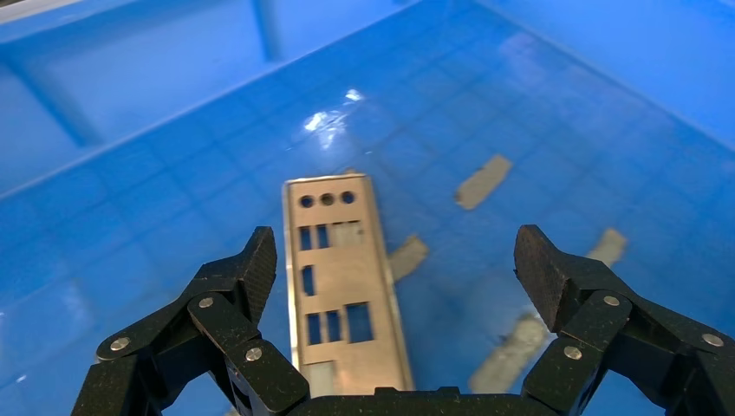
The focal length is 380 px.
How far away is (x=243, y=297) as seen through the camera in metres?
0.122

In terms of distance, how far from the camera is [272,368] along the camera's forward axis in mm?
83

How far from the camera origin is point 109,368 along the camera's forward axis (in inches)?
3.31

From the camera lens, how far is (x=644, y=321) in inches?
3.96

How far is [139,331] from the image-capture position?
96mm

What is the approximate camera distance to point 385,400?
0.072m

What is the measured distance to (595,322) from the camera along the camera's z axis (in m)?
0.096

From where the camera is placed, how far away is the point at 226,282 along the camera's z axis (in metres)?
0.118

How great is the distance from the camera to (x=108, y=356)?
0.289 ft
